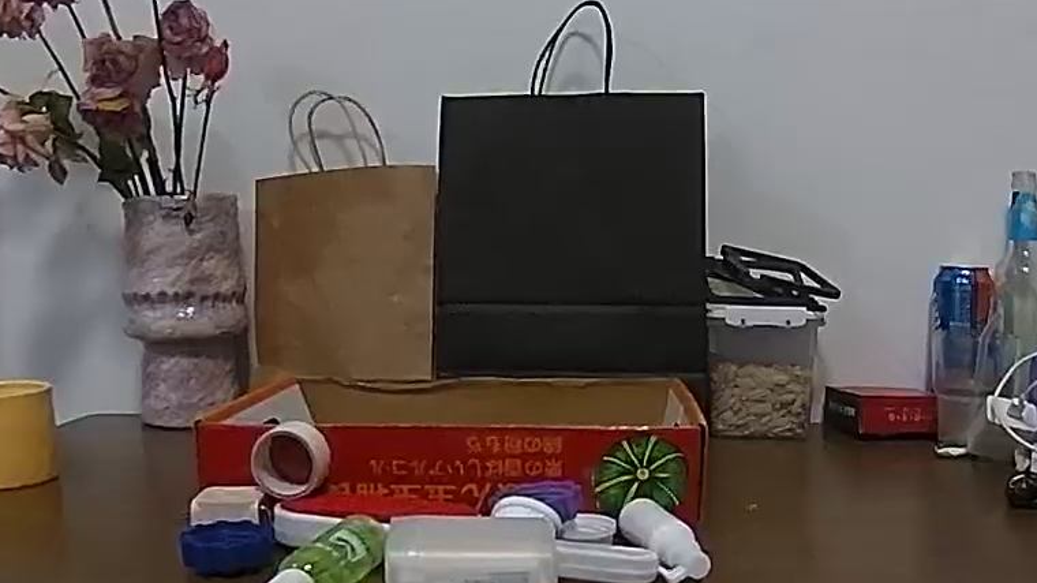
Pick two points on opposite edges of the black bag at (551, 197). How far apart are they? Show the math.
Actual size ≈ 25.5 cm
Edges: (437, 197), (706, 197)
Size in pixels = 706 − 437 = 269 px
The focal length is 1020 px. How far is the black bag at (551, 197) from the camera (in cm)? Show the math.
Distance = focal length × actual size ÷ size in pixels = 1020 × 25.5 ÷ 269 = 96.7 cm
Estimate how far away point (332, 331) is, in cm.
102.5
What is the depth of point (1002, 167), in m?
0.991
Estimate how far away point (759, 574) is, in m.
0.564
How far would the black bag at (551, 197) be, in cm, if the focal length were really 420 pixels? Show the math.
Distance = focal length × actual size ÷ size in pixels = 420 × 25.5 ÷ 269 = 39.8 cm
